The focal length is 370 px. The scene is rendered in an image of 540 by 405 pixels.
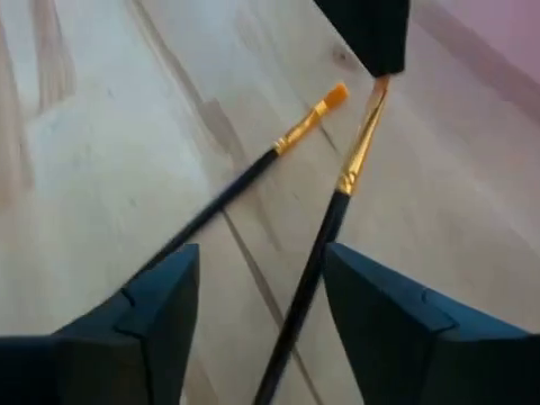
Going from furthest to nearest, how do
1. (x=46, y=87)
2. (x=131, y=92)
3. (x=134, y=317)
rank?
(x=46, y=87) → (x=131, y=92) → (x=134, y=317)

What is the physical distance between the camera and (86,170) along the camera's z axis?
0.616ft

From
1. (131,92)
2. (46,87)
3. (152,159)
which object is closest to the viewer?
(152,159)

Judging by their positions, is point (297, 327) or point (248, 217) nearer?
point (297, 327)

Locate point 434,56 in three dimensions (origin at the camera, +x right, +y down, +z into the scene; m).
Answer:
(0.070, -0.063, 0.163)

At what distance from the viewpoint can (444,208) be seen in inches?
5.50

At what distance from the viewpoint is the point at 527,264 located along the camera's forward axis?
0.418 feet

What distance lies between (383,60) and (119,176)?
0.134m

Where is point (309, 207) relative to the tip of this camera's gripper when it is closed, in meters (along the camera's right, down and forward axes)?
(0.016, -0.015, 0.042)

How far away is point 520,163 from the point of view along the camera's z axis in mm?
139

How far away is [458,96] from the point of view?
15.4 cm

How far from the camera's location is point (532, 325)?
0.397 ft

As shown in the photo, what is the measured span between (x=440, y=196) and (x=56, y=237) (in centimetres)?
17.6

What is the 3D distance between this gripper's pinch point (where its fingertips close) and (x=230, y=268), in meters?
0.045

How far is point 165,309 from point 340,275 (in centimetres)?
5.0

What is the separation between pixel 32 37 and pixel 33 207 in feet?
0.462

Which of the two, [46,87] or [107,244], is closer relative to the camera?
[107,244]

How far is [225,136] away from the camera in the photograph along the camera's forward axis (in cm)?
17.4

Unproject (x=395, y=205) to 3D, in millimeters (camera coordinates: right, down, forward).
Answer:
(47, 1, 144)

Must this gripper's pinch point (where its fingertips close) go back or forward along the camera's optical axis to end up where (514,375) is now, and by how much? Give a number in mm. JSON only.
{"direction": "back", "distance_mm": 61}

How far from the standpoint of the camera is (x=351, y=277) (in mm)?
91

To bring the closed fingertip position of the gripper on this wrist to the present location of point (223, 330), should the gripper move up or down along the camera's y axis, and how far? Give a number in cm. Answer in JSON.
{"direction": "down", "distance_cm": 3.2}

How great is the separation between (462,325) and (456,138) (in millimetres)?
103

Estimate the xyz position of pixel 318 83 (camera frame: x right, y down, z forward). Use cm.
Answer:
(2.2, -5.5, 17.2)

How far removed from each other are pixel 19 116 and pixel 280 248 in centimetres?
19.2

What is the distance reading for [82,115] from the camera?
20.3cm
